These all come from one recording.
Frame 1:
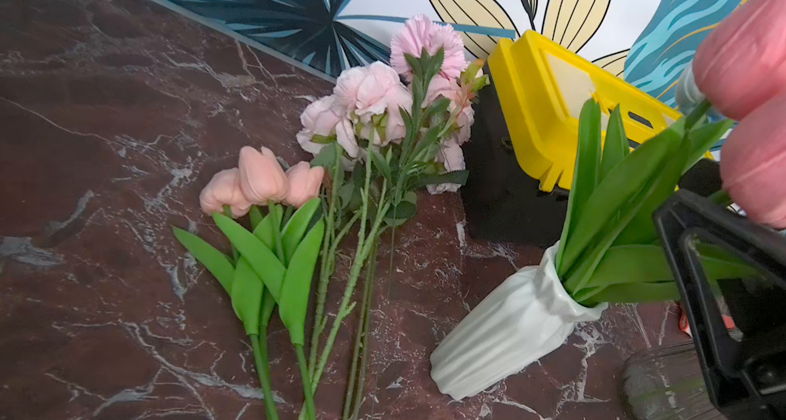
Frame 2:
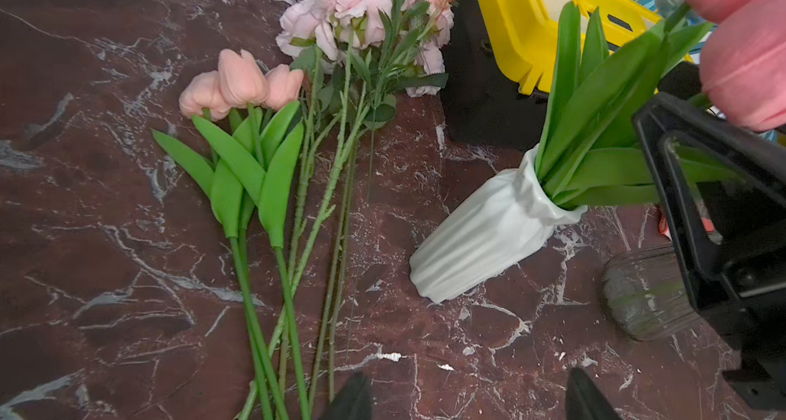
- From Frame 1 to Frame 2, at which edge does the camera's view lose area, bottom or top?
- top
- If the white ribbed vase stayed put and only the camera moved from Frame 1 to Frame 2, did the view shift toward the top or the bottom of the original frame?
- the bottom
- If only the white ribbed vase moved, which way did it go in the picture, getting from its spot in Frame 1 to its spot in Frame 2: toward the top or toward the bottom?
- toward the top
